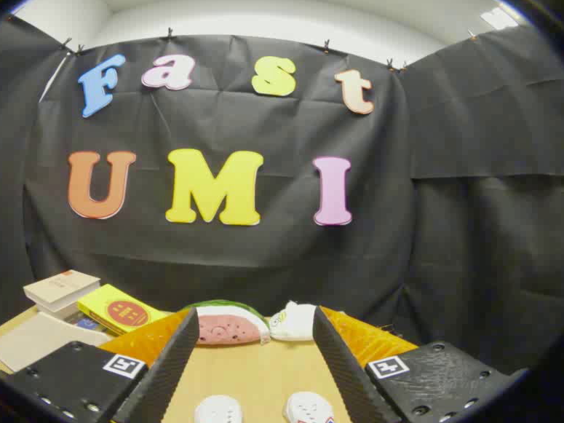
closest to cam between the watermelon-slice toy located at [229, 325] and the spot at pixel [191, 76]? the watermelon-slice toy located at [229, 325]
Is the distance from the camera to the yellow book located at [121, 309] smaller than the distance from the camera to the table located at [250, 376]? no
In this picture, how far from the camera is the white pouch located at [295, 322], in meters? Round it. around 0.59 m
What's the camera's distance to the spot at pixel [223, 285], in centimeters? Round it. around 85 cm
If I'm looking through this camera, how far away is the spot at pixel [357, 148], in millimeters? around 971 mm
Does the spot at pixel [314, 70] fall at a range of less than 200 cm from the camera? yes
